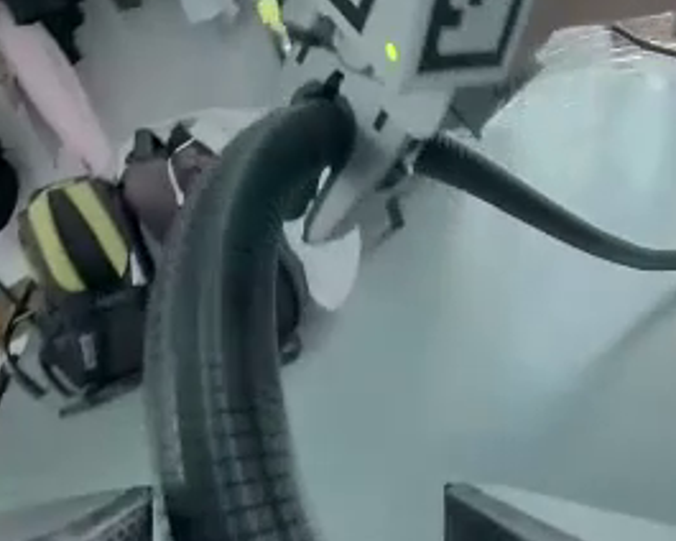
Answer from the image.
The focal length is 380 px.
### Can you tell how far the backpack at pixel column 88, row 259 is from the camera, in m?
0.636 meters

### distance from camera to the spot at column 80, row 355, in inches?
25.1 inches

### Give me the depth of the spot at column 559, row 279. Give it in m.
0.665 meters

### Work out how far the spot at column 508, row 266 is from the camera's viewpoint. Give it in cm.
73.0 centimeters

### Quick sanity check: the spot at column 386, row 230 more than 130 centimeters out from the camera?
no

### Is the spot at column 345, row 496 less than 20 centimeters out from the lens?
no

